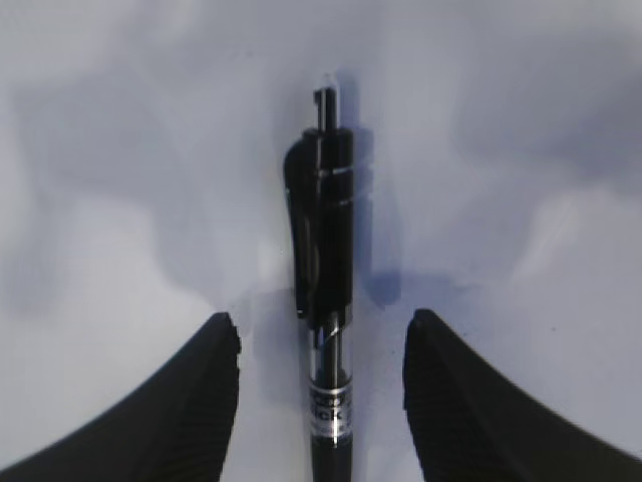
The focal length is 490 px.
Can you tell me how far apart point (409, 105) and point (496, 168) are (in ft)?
0.086

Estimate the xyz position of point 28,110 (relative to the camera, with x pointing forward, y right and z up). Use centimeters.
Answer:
(11.6, -6.9, 2.6)

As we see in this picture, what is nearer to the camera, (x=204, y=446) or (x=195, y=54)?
(x=204, y=446)

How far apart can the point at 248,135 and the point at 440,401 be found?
7.1 centimetres

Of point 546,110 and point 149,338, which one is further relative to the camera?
point 149,338

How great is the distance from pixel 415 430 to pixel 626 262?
2.76 inches

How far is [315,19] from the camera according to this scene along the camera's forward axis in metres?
0.108

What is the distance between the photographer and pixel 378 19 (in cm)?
10.8

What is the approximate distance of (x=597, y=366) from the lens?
0.454 ft

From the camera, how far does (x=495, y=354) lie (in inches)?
5.40

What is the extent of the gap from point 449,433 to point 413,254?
0.050 meters

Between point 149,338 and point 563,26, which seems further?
point 149,338

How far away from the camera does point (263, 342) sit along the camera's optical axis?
0.136 meters

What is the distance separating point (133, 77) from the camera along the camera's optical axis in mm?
113

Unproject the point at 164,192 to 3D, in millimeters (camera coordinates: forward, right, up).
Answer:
(122, -39, 7)

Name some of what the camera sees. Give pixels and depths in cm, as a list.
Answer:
- black pen [326, 301]: 12.0 cm

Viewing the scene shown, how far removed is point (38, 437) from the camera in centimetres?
14.9

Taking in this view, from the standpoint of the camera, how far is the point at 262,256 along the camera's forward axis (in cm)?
12.7
